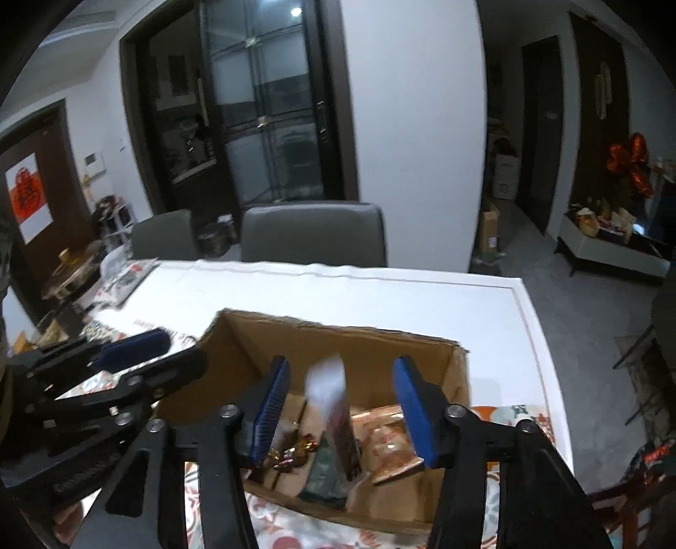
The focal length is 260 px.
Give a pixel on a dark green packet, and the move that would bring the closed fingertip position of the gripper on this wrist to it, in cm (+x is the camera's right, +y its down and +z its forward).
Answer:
(325,477), offset (-1.8, 15.8, 9.1)

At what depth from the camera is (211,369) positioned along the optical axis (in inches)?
9.06

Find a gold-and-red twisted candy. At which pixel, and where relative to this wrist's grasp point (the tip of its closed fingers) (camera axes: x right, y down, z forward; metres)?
(294, 452), offset (-0.055, 0.145, 0.120)

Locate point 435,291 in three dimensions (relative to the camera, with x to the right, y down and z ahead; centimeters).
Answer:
(17.7, 0.1, 47.2)

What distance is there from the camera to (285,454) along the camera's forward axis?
247 millimetres

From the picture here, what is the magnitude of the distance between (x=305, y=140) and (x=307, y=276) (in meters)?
0.99

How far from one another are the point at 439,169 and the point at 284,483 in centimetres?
124.0

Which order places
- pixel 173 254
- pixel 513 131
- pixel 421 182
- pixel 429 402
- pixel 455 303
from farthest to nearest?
pixel 513 131, pixel 421 182, pixel 173 254, pixel 455 303, pixel 429 402

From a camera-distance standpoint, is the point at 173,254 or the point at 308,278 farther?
the point at 173,254

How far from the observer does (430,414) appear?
7.6cm

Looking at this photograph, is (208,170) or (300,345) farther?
(208,170)

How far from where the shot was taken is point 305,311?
0.47 metres

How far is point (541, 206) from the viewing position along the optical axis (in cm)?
202.0

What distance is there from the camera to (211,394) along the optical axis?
0.23 meters

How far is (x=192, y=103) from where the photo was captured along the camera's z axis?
1.88 metres

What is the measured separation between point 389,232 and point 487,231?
1.731ft

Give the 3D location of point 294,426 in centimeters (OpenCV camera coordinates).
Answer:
(-5.7, 16.4, 28.0)

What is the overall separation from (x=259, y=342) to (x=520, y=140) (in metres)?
3.62

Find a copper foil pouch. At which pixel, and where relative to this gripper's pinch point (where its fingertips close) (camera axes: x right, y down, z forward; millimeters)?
(391, 444), offset (49, 120, 101)

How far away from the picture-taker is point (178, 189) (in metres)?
1.70
